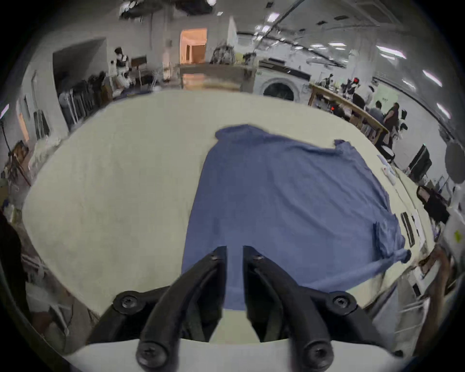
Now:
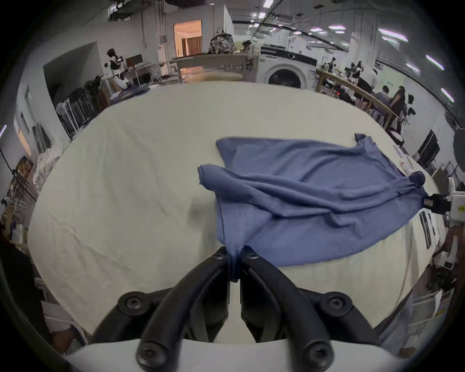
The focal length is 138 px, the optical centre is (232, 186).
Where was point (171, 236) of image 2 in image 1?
[167, 205]
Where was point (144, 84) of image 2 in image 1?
[145, 85]
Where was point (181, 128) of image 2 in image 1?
[181, 126]
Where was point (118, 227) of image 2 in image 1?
[120, 197]
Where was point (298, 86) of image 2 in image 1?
[292, 98]
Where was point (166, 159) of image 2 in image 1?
[168, 148]
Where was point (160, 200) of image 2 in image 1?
[160, 177]
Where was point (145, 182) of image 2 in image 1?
[148, 164]
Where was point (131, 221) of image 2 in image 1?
[133, 192]
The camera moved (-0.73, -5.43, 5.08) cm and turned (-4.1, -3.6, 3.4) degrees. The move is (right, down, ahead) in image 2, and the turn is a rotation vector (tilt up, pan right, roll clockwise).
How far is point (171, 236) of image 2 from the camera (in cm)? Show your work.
Same point in image 1: (167, 205)
Lens distortion: too large to triangulate
Depth ~ 19.1 cm
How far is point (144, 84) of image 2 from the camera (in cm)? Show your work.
Same point in image 1: (145, 85)
Lens distortion: too large to triangulate
Depth ~ 332.5 cm
